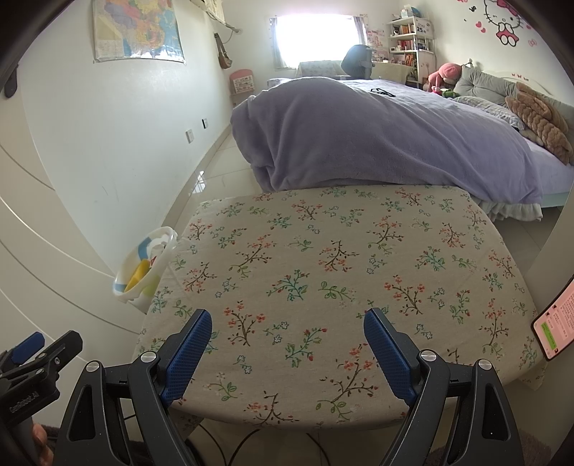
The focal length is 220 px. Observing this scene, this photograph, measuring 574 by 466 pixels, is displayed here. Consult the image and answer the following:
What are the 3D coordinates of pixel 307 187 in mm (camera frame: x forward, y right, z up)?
(423, 38, 126)

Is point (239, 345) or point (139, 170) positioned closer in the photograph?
point (239, 345)

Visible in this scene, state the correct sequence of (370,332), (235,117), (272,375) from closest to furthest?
1. (370,332)
2. (272,375)
3. (235,117)

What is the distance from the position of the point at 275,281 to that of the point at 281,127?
30.0 cm

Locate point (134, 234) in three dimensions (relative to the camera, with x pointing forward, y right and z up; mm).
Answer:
(695, -587, 66)

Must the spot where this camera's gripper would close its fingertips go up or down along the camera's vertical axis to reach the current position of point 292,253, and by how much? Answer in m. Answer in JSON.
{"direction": "up", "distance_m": 0.034}

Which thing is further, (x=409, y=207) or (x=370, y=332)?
(x=409, y=207)

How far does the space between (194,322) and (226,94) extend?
290.7 cm

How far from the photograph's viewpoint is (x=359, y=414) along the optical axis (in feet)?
0.509

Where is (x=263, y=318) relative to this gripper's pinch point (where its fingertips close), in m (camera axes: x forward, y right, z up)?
(0.116, -0.030, -0.041)

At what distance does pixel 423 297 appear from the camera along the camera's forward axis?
0.227 metres

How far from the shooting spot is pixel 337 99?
34.2 cm

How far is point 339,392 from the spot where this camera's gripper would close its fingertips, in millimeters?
117

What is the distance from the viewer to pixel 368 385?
17.4cm

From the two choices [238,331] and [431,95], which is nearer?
[238,331]

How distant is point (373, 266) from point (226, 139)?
2172mm

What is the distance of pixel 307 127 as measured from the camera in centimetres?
36.6

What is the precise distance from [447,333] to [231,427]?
20.20 inches

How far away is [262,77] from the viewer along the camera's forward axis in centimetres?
231.5

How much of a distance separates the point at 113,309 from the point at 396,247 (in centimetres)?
64.7

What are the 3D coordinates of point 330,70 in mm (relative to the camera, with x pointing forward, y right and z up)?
(1966, 512, 2191)

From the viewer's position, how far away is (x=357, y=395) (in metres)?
0.170

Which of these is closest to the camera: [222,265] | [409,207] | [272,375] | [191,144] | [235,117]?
[272,375]

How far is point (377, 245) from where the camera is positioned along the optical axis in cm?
29.6

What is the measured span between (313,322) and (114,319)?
20.60 inches

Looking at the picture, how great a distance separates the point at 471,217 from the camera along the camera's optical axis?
30.2cm

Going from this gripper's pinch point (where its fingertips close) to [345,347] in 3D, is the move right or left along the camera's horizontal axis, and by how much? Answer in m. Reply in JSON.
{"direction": "right", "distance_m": 0.057}
